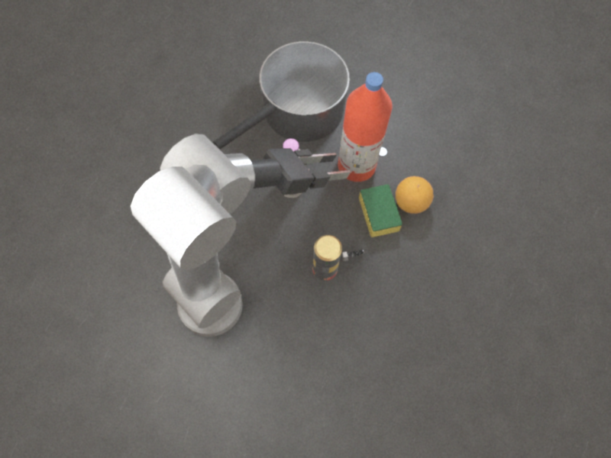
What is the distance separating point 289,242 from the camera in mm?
1181

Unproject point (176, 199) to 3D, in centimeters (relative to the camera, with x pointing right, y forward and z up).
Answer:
(-16.9, 71.2, 3.9)

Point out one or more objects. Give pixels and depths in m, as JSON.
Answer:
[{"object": "can", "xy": [326, 257], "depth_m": 1.027}, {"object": "sponge", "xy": [379, 211], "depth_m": 1.172}]

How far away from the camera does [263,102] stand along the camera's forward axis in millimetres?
1240

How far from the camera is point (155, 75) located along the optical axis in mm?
1346

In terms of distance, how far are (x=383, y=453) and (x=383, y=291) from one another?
313mm

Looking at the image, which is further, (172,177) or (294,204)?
(294,204)

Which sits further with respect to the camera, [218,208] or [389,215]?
[389,215]

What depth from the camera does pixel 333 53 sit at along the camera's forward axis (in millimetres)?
1242

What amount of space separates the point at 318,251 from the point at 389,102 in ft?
1.027

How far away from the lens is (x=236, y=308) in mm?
1088

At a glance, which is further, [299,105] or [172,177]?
[299,105]

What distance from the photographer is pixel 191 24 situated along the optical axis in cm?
141.0

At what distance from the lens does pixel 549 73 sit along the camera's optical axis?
1366mm

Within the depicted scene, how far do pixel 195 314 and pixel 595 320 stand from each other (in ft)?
2.667

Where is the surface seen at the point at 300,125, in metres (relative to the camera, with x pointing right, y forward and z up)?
(-0.011, 1.213, 0.231)

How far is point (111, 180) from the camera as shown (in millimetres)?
1233

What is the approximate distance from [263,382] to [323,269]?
0.822 feet
